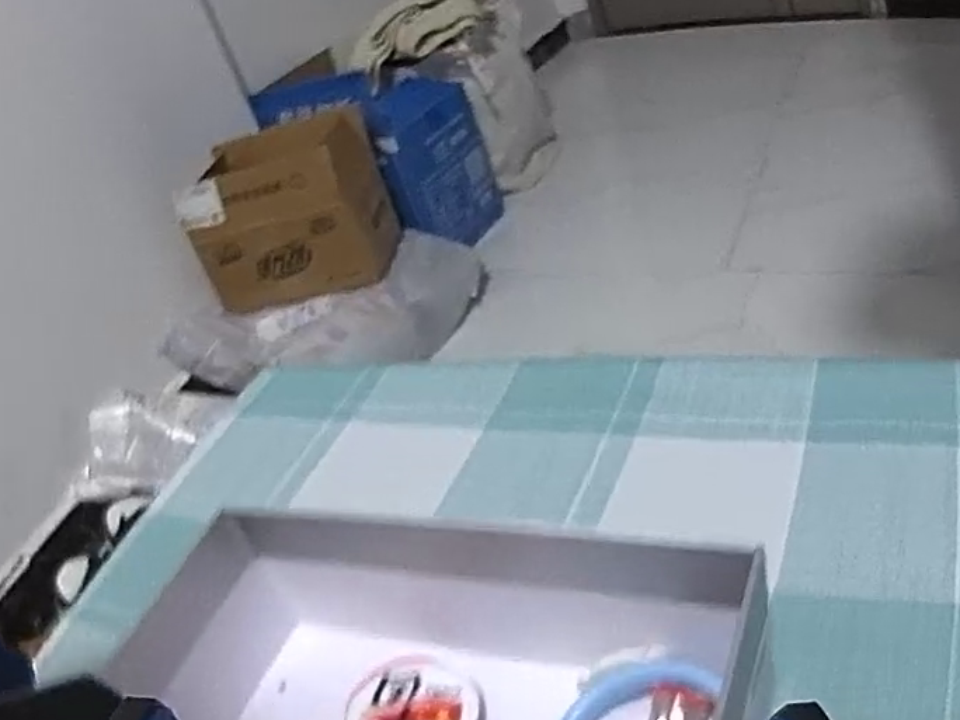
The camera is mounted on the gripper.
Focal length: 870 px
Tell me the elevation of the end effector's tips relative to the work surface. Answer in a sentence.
To bring its tips level with the work surface, the hand must descend 0.113 m.
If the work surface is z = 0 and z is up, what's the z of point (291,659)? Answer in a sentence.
Relative to the work surface, the height of point (291,659) is 0.000 m.
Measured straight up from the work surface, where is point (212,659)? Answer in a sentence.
Measured up from the work surface, point (212,659) is at 0.026 m.
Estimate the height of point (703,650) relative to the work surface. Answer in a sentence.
Point (703,650) is 0.019 m above the work surface.
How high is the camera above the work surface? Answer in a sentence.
The camera is 0.219 m above the work surface.
